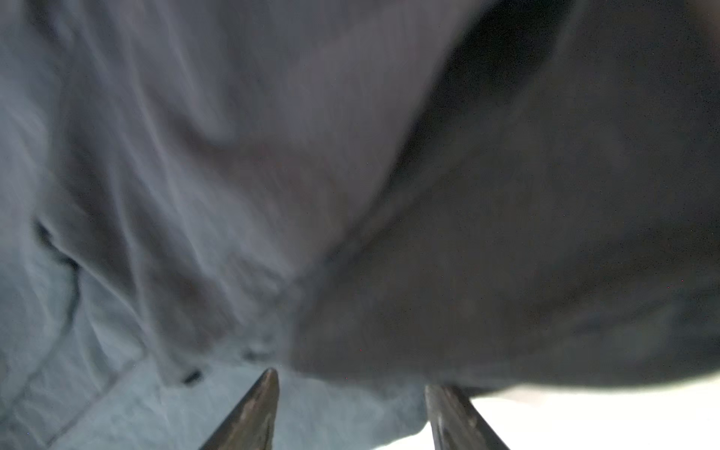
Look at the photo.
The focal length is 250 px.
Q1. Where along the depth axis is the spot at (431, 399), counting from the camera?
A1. 85 millimeters

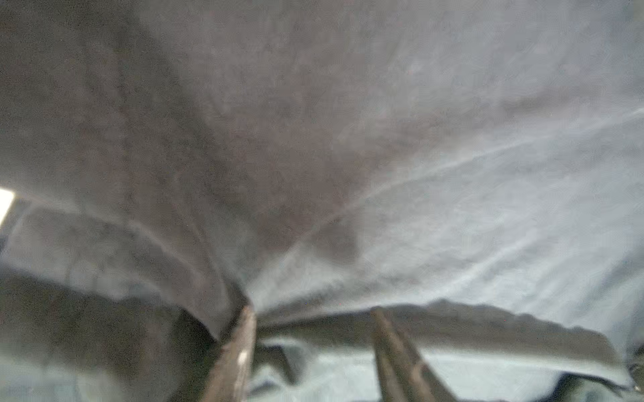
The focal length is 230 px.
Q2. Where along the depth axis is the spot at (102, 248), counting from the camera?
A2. 74 millimeters

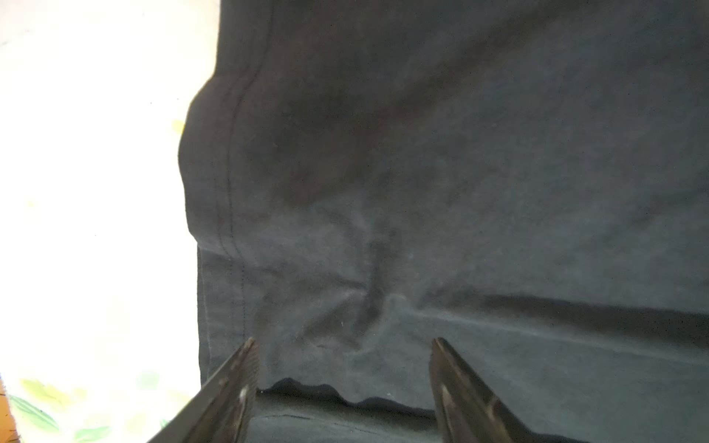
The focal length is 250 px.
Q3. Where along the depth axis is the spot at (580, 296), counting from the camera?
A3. 134 millimeters

